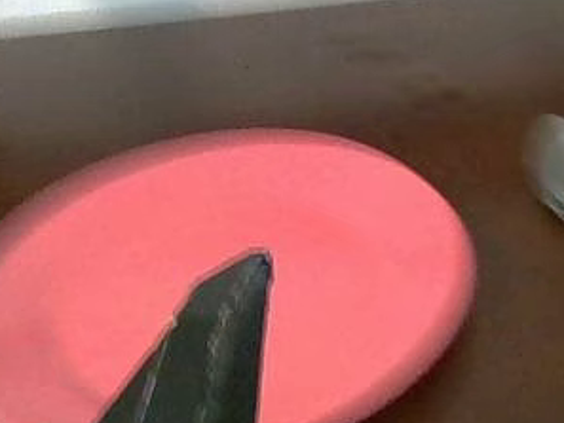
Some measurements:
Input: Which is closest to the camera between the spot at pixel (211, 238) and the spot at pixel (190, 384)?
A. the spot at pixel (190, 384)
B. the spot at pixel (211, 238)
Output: A
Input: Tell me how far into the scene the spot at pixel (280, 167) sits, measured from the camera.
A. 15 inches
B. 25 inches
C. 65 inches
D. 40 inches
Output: A
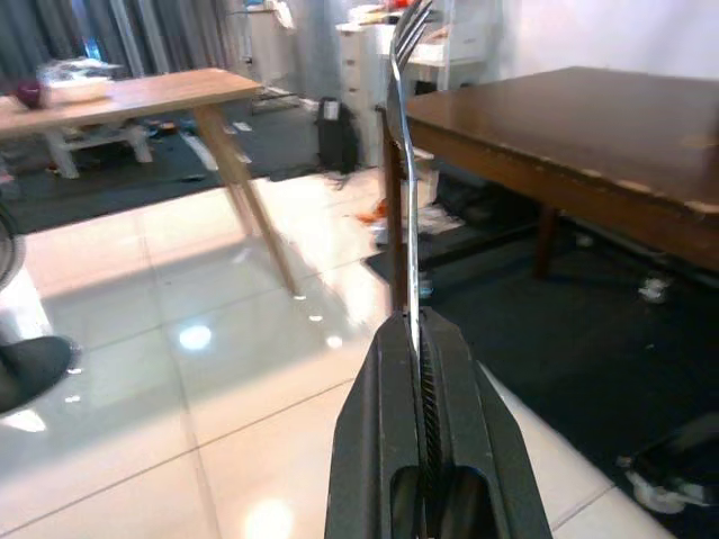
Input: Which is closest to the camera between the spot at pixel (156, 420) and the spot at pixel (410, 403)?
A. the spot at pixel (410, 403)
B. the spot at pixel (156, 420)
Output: A
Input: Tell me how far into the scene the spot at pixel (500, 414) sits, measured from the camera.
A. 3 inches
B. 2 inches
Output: A
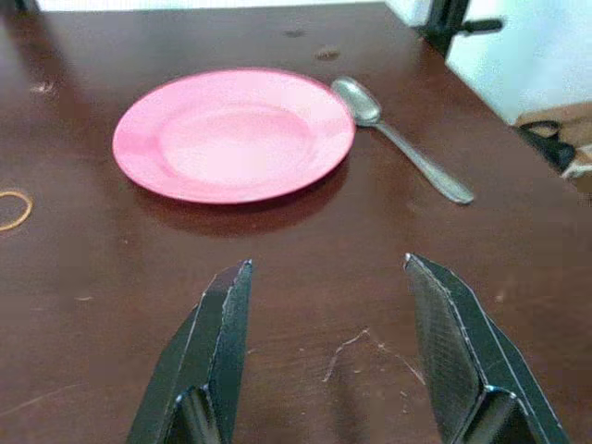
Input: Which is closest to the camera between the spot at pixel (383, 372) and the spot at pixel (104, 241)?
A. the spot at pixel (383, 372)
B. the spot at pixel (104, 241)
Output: A
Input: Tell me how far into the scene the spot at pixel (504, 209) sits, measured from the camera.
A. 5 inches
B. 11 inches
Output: B
